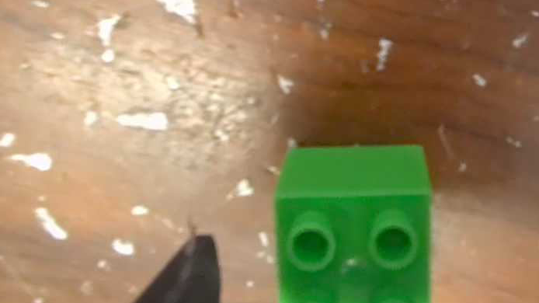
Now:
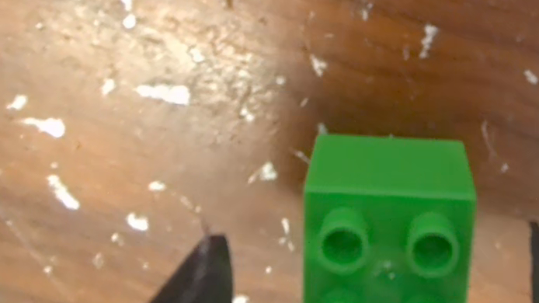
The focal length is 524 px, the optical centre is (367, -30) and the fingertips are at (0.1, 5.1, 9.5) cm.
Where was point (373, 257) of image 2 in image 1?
[340, 255]
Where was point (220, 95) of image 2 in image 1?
[195, 119]
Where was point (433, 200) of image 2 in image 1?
[392, 197]
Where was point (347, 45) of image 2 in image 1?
[310, 63]
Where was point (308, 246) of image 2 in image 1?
[281, 250]
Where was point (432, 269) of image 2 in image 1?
[394, 261]
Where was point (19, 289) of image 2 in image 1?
out of view
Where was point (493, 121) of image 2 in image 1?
[449, 124]
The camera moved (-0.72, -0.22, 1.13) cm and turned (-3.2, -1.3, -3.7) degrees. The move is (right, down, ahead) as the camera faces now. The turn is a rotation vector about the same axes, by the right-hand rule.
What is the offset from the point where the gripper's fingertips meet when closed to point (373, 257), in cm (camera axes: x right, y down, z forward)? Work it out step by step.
Match in image 1: (340, 255)
Lens distortion: small
With the camera's turn undone = (340, 255) rotated by (3.2, 1.3, 3.7) degrees = (336, 216)
Disparity in y = 216 - 257 = -41 px
Pixels from centre = 216 - (-30) = 246 px
Depth = (focal length · move down - pixels from centre · move ahead) / disparity = (524 · (-0.22) - 246 · 1.13) / (-41) = (-115.28 - 277.98) / (-41) = -393.26 / (-41) = 9.6 cm
Right of the camera ≈ 0.1 cm
Down from the camera ≈ 4.9 cm
From the fingertips = (right, down, depth) - fingertips = (0.1, 4.9, 9.6) - (0.1, 5.1, 9.5) = (0.0, -0.2, 0.1) cm
Would closing now pinch that exact spot? yes
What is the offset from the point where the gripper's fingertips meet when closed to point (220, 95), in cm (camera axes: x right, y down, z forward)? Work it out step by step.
Match in image 1: (195, 119)
Lens distortion: small, but non-square pixels can throw off triangulation
Depth by eye ≈ 11.3 cm
Right of the camera ≈ -3.2 cm
Down from the camera ≈ 2.5 cm
From the fingertips = (right, down, depth) - fingertips = (-3.2, 2.5, 11.3) - (0.1, 5.1, 9.5) = (-3.3, -2.6, 1.8) cm
Would closing now pinch that exact spot? no
